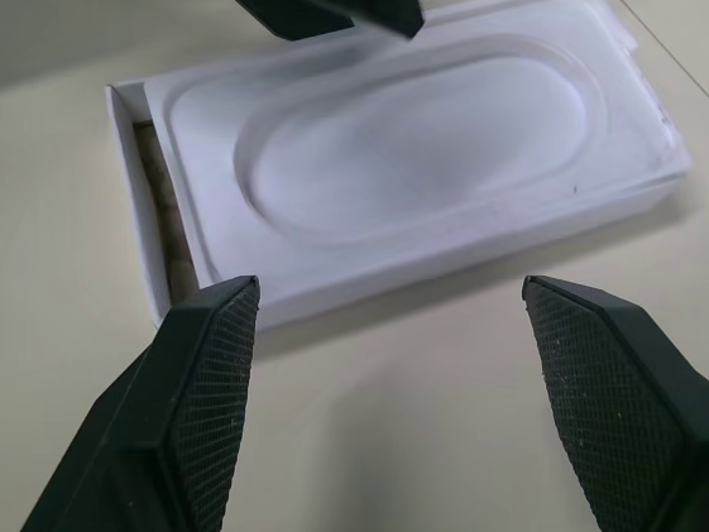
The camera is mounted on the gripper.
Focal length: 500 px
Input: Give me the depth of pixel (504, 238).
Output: Maybe 15.7 cm.
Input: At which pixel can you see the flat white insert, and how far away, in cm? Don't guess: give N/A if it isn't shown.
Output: (417, 145), 17.1 cm
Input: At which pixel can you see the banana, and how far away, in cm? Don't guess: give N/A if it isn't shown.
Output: N/A
